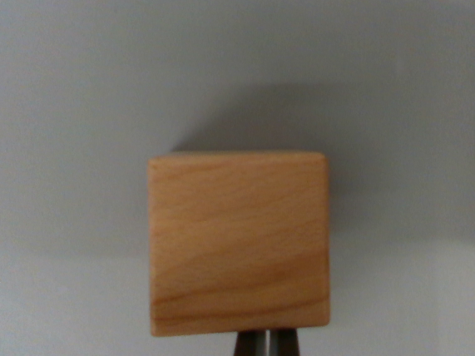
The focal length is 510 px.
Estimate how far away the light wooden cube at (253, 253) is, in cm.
11.7
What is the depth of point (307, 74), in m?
0.16
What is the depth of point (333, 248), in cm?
16.9
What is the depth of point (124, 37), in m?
0.16
